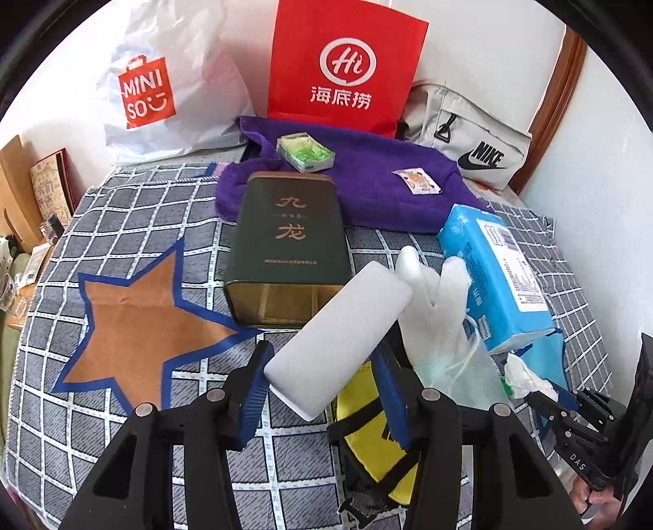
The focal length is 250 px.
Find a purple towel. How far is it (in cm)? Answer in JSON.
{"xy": [367, 183], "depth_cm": 31.9}
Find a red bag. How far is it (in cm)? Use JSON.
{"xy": [347, 69], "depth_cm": 27.4}
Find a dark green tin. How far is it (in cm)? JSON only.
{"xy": [289, 248], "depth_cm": 15.4}
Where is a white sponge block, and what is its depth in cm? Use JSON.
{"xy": [338, 338], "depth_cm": 11.2}
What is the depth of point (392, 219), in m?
0.259
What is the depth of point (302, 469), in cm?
13.0
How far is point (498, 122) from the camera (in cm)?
34.0
